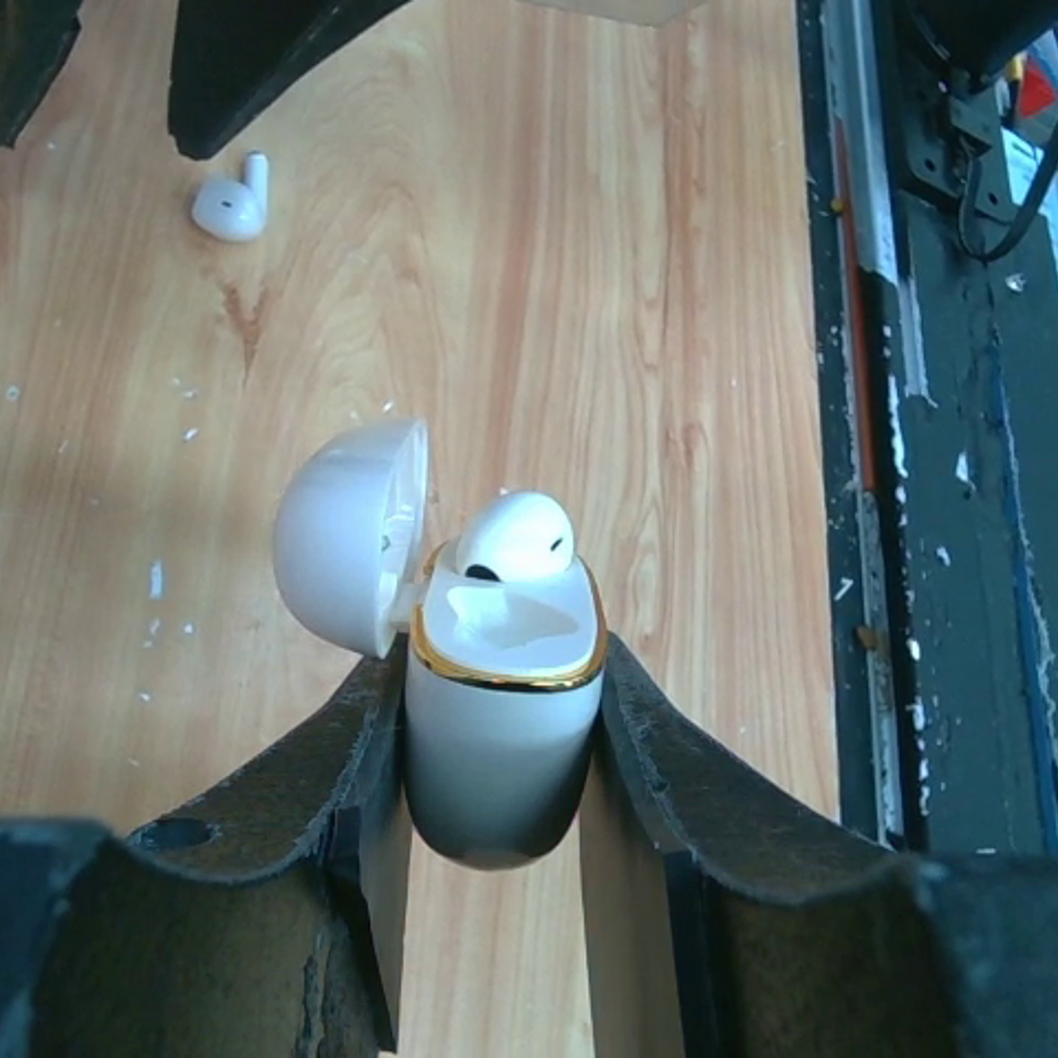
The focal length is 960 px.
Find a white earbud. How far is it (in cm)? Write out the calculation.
Pixel: (230, 203)
Opposite edges: (197, 197), (267, 197)
Span in pixels = 267 - 197 = 70 px
True span ≈ 1.8 cm
Distance = focal length × true span / span in pixels = 960 × 1.8 / 70 = 24.7 cm
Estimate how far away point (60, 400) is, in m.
0.223
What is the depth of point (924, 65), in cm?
43.7
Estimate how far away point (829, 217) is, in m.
0.392
